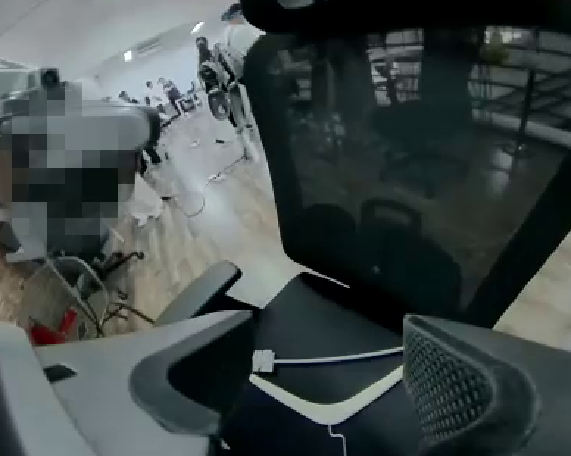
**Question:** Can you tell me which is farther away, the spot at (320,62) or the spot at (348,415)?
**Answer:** Of the two, the spot at (320,62) and the spot at (348,415), the farther is the spot at (348,415).

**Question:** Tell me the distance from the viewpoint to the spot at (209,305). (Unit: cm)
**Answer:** The image puts the spot at (209,305) at a depth of 47.4 centimeters.

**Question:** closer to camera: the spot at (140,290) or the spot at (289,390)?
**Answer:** Of the spot at (140,290) and the spot at (289,390), the shallower in depth is the spot at (289,390).

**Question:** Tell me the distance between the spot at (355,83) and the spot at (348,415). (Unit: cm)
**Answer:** As the crow flies, the spot at (355,83) to the spot at (348,415) is 57.5 centimeters.

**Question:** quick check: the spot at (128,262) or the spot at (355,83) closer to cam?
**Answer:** In the depth comparison of the spot at (128,262) and the spot at (355,83), the closer one is the spot at (355,83).

